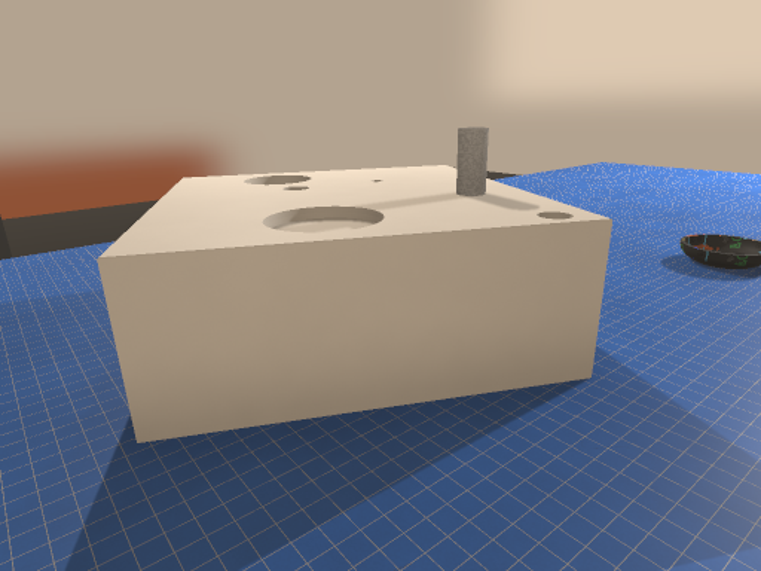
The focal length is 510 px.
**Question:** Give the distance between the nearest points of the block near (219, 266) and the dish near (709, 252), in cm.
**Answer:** 17.2

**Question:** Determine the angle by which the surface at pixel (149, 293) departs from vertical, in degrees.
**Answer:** 0

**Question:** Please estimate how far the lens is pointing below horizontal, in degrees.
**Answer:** 20

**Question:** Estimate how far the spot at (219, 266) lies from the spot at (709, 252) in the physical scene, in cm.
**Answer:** 35.9

